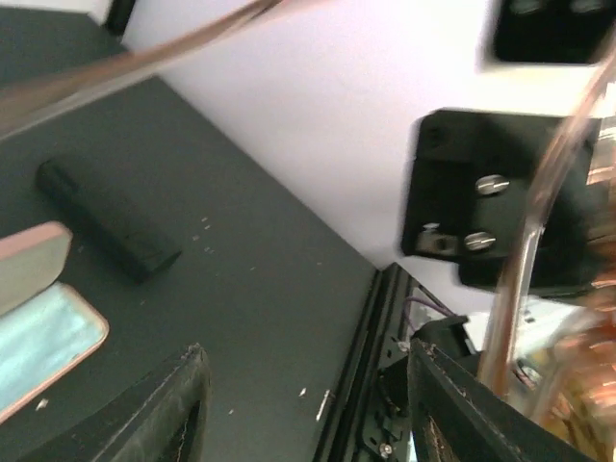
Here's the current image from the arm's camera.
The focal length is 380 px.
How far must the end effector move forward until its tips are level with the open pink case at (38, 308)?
Estimated 0.181 metres.
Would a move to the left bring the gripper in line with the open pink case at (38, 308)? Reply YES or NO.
YES
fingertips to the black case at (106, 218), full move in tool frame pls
In the end effector's own frame, reaching the black case at (106, 218) takes a move of 0.213 metres to the left, 0.082 metres down and 0.280 metres forward.
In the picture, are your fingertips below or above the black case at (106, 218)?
The fingertips appear below the black case at (106, 218) in the picture.
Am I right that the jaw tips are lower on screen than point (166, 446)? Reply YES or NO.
NO.
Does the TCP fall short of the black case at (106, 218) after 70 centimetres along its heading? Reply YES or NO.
NO
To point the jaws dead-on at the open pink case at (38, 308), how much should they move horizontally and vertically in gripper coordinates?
Move the gripper 0.231 metres to the left and 0.121 metres down.
